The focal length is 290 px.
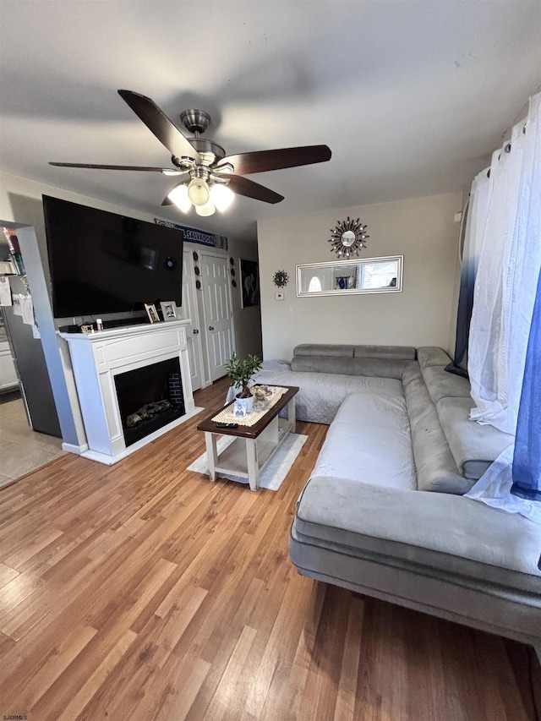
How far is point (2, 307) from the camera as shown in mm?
2770

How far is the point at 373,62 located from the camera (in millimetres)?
1172

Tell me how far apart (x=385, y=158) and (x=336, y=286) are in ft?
5.51

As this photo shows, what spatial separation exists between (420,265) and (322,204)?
4.40ft

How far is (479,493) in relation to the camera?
3.71 ft

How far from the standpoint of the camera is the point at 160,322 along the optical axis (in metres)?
3.11

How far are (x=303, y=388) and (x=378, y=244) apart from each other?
1.98 meters

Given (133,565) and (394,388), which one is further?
(394,388)

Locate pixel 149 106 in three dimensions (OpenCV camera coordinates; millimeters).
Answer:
(-418, -877, 986)

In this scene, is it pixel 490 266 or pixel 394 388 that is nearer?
pixel 490 266

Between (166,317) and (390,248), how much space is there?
279 cm

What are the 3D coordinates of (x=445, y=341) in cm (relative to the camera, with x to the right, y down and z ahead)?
(207, -22, 339)

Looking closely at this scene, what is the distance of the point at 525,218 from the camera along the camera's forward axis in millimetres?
1188

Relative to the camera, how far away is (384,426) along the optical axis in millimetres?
2068

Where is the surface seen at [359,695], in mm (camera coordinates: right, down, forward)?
(314, 1180, 1009)

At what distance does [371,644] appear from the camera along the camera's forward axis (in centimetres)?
115

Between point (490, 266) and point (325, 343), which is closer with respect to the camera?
point (490, 266)

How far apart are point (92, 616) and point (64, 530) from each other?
0.69 meters

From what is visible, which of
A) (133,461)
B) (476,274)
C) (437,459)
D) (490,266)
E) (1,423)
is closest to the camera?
(437,459)

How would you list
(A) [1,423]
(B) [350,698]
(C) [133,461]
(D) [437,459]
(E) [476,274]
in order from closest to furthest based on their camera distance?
(B) [350,698], (D) [437,459], (E) [476,274], (C) [133,461], (A) [1,423]

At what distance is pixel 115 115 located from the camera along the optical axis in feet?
4.72

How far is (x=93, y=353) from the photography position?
238 centimetres

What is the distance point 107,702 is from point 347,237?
157 inches
